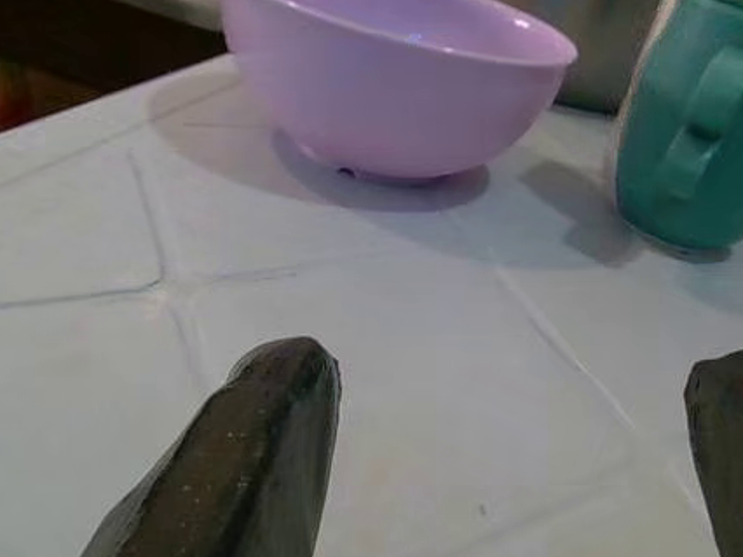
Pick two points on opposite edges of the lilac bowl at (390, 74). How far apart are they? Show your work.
True size ≈ 12.1 cm
Endpoints: (224, 29), (538, 115)
Size in pixels = √((538 − 224)² + (115 − 29)²) = 326 px
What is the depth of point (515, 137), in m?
0.276
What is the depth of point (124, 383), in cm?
16.0
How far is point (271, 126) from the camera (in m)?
0.301
